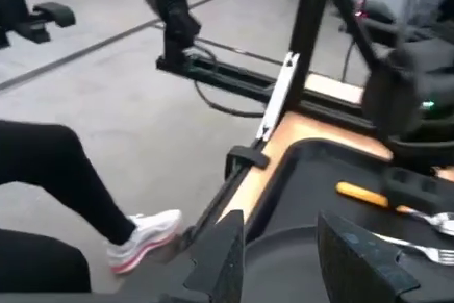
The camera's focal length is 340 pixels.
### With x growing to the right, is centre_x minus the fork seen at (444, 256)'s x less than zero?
yes

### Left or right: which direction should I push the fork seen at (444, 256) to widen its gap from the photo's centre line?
right

